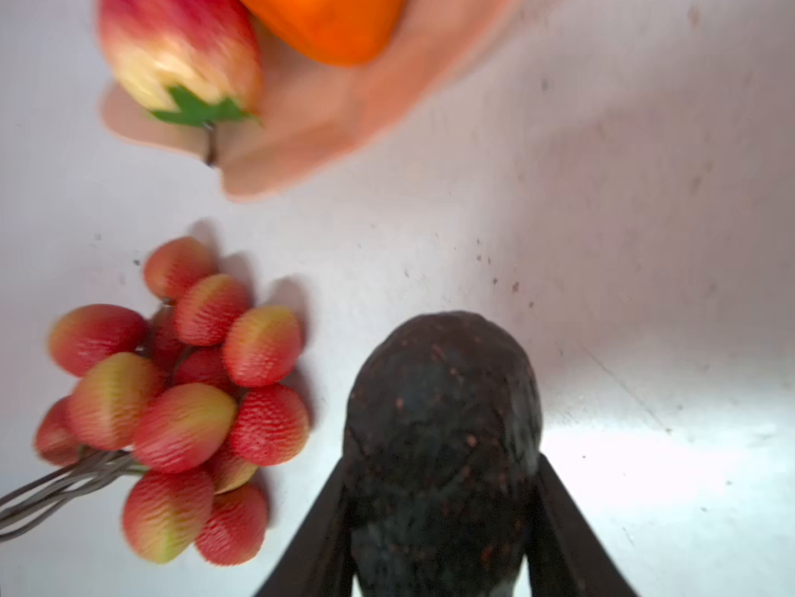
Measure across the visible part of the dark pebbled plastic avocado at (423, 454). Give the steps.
Real size ~ 4.2 cm
Edges: (344, 454), (538, 454)
Size in pixels = 538 - 344 = 194 px
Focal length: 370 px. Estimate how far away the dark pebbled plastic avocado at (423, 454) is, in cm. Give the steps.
Depth = focal length * real size / size in pixels = 370 * 4.2 / 194 = 8.0 cm
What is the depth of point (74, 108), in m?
0.32
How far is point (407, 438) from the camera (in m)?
0.07
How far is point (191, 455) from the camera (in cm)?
17.7
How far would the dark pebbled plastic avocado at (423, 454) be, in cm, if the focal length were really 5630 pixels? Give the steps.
Depth = focal length * real size / size in pixels = 5630 * 4.2 / 194 = 121.9 cm
